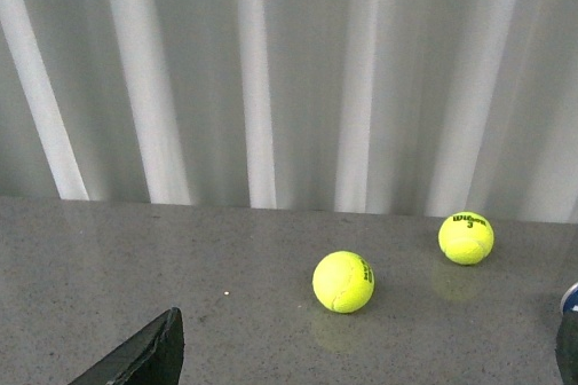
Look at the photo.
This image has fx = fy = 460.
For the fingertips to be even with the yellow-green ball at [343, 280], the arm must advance 314 millimetres.
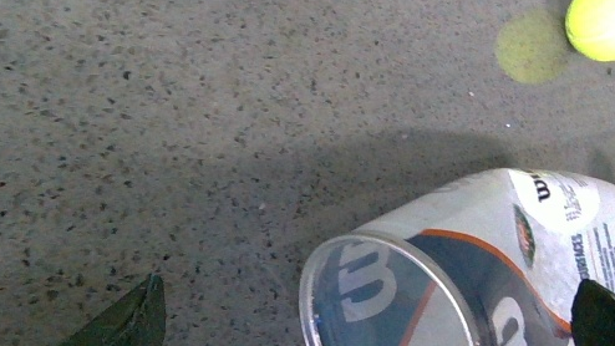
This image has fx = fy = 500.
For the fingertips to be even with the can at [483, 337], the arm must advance 25 millimetres.
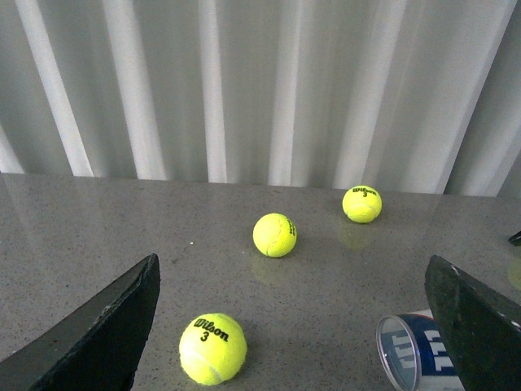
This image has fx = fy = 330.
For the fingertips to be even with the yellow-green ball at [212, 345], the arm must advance 121 millimetres.
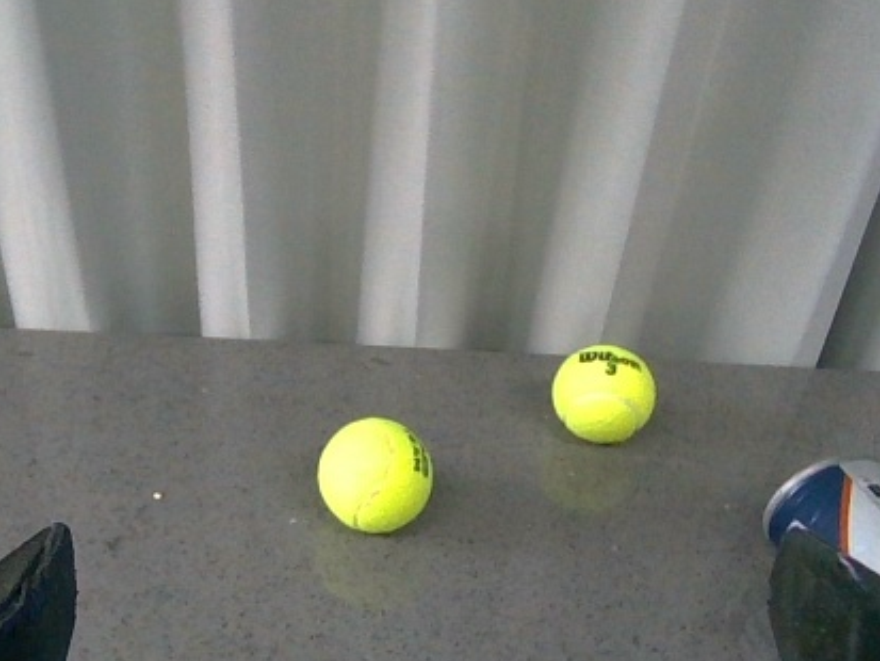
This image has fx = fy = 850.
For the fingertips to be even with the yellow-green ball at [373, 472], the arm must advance 314 millimetres.
